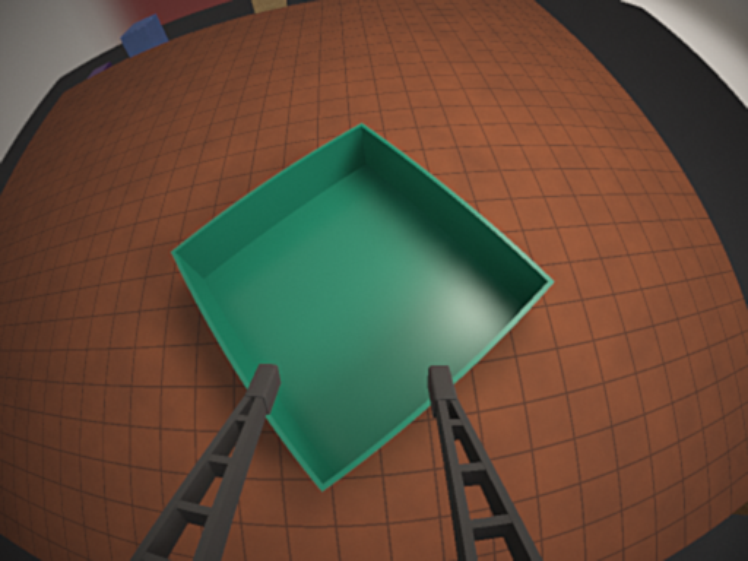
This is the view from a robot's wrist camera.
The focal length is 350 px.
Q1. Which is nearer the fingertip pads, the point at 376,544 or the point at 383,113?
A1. the point at 376,544

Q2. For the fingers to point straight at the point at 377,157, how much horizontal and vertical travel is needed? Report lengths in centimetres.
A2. right by 0.8 cm, up by 6.3 cm

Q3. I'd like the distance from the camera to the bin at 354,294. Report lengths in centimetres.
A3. 33.0 cm

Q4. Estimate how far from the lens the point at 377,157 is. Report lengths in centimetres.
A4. 36.5 cm

